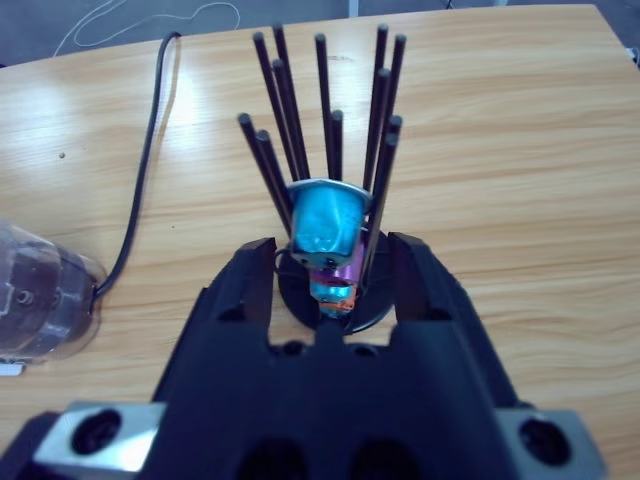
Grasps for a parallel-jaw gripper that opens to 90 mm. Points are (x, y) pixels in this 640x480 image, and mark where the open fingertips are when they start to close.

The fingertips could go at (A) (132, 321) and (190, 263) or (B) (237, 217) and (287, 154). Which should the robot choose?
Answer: B

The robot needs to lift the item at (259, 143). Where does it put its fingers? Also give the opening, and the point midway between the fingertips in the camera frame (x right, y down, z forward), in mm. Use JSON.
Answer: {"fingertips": [[245, 219], [300, 163]], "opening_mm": 30, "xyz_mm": [-20, -24, 110]}

